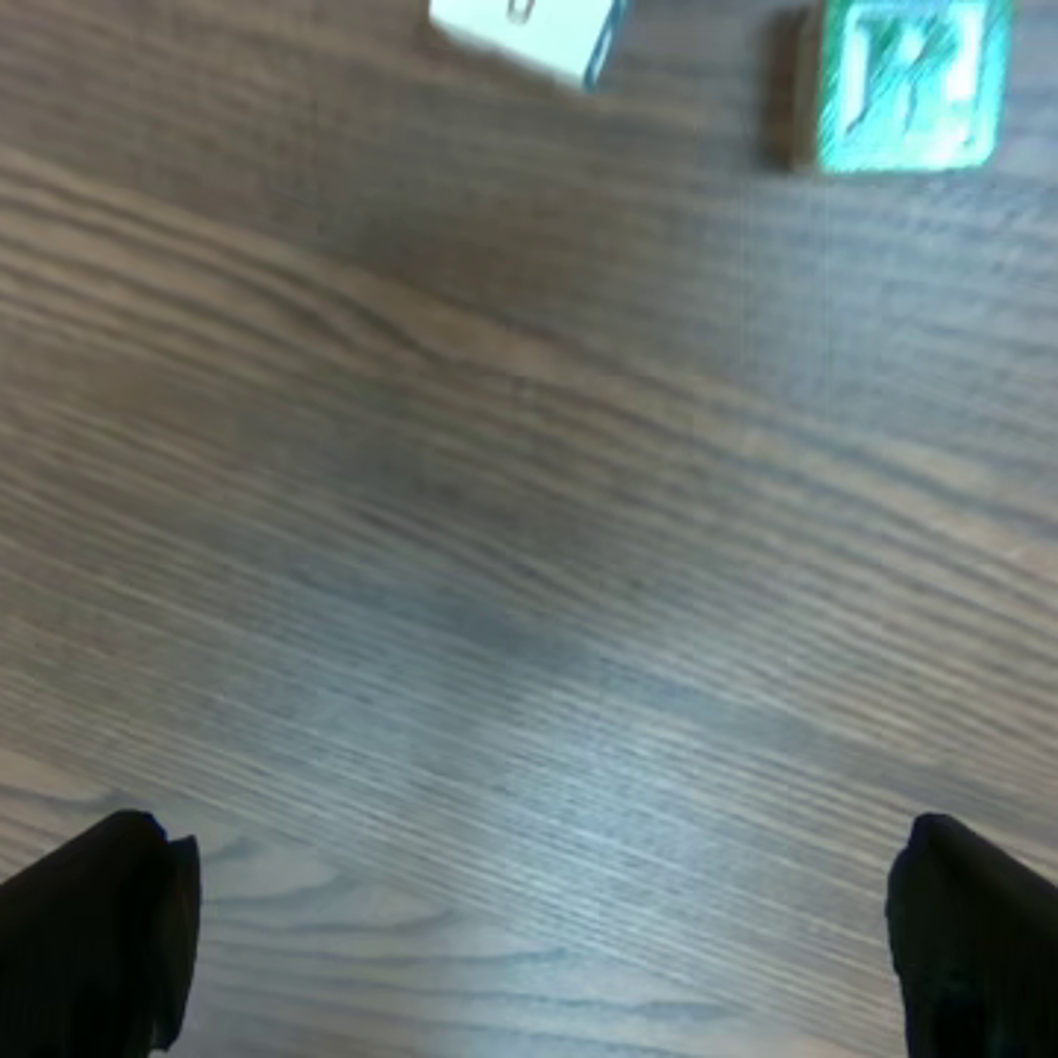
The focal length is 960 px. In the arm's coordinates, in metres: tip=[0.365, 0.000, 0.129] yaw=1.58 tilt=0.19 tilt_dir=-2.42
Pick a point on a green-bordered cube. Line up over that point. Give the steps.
Green-bordered cube: at (906, 57)
Going straight down, the gripper lands at: (576, 500)
Offset right in the picture ≈ 0.054 m
Offset up in the picture ≈ 0.089 m
Picture right, in the arm's axes = (cos(yaw), sin(yaw)) = (cos(1.58), sin(1.58)) = (-0.009, 1.000)
Picture up, in the arm's axes = (-sin(yaw), cos(yaw)) = (-1.000, -0.009)
Move = offset right × picture right + offset up × picture up = 0.054 × (-0.009, 1.000) + 0.089 × (-1.000, -0.009) = (-0.089, 0.053) m
New position = tip + move = (0.365, 0.000) + (-0.089, 0.053) = (0.276, 0.053) m
Distance to move = √((-0.089)² + 0.053²) = 0.104 m
Lined up before the move (within 0.02 m)? 0.104 ≥ 0.02, so no
